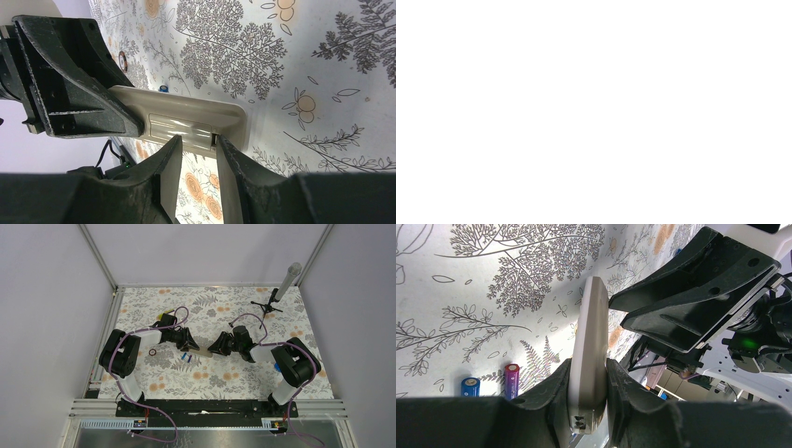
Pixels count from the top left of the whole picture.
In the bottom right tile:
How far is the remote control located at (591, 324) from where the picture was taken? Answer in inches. 5.3in from the camera.
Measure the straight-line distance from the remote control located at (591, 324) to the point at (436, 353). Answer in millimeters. About 89mm apart.
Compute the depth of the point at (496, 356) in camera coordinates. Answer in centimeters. Roughly 14.0cm from the viewpoint.
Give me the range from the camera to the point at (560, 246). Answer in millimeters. 146mm.
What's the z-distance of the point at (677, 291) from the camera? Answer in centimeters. About 20.7cm from the camera.
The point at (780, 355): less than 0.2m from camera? nope
